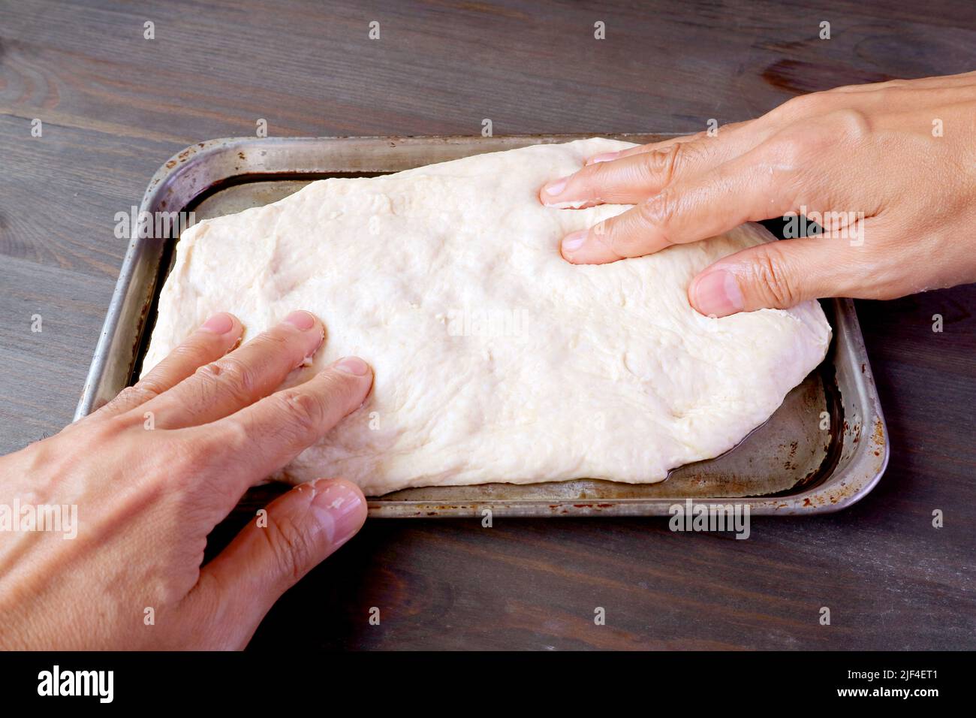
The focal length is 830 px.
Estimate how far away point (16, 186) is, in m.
0.375
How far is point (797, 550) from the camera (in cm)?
28.1
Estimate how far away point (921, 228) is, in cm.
27.4
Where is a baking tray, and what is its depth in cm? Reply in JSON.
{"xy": [748, 474], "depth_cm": 29.0}
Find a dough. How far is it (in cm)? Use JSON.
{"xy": [495, 328], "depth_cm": 29.1}
